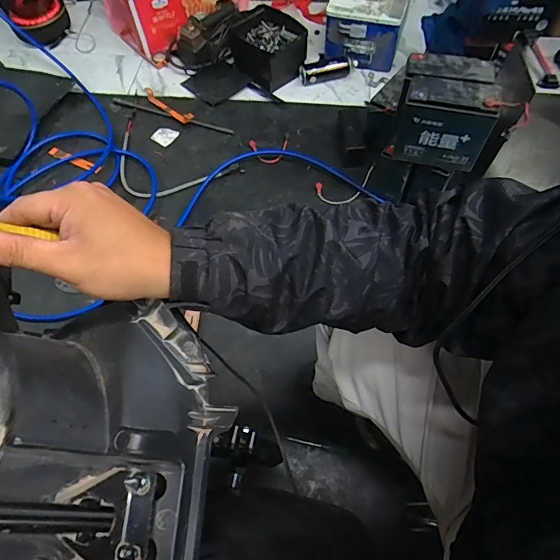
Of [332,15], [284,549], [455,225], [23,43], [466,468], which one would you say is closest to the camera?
[455,225]

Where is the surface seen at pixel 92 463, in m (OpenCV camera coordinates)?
(-0.129, 0.126, 0.289)

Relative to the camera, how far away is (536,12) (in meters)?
1.152

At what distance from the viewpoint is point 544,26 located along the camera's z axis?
3.689 ft

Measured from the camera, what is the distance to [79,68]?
139.7 centimetres

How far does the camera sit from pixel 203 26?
4.245 feet

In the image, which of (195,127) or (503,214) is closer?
(503,214)

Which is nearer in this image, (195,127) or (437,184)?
(437,184)

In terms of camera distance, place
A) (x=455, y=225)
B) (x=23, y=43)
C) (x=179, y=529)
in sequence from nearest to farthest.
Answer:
(x=179, y=529) → (x=455, y=225) → (x=23, y=43)

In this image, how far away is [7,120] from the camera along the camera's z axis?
1.243 meters

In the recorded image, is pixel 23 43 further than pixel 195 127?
Yes

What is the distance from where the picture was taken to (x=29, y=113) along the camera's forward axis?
4.014 feet

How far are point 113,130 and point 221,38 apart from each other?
43.0cm

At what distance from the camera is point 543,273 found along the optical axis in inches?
10.72

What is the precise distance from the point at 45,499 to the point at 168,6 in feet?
4.838

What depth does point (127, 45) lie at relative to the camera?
145.1cm

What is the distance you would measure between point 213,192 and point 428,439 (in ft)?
2.887

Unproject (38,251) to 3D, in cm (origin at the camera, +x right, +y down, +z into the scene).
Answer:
(-16.6, -2.0, 29.0)

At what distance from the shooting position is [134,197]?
1171mm

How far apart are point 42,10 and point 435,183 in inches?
55.00

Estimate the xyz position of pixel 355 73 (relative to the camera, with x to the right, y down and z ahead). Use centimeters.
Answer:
(24.7, -67.5, 138.0)

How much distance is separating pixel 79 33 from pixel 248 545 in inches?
66.52

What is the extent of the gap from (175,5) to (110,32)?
314 mm
